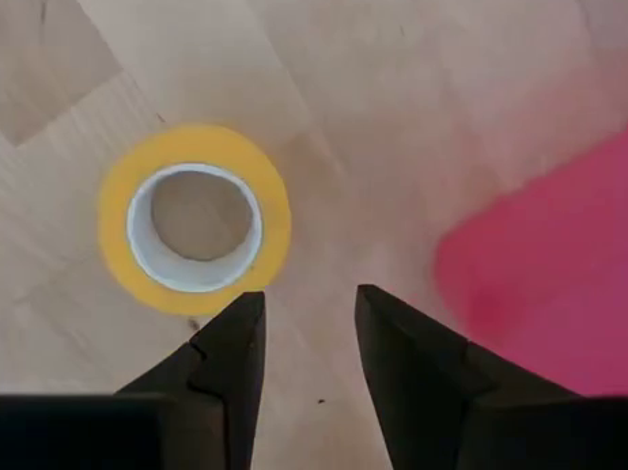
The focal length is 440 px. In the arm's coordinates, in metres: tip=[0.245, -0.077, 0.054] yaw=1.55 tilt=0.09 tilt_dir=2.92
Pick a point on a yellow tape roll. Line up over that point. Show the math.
Yellow tape roll: at (193, 219)
Going straight down, the gripper lands at: (291, 234)
Error right in the image ~ -0.036 m
Error up in the image ~ 0.006 m
Image right, in the arm's axes = (cos(yaw), sin(yaw)) = (cos(1.55), sin(1.55)) = (0.021, 1.000)
Image up, in the arm's axes = (-sin(yaw), cos(yaw)) = (-1.000, 0.021)
Move = error right * image right + error up * image up = -0.036 * (0.021, 1.000) + 0.006 * (-1.000, 0.021) = (-0.007, -0.036) m
New position = tip + move = (0.245, -0.077) + (-0.007, -0.036) = (0.238, -0.113) m
Distance to move = sqrt((-0.007)**2 + (-0.036)**2) = 0.037 m
Already lined up (within 0.02 m)? 0.037 >= 0.02, so no
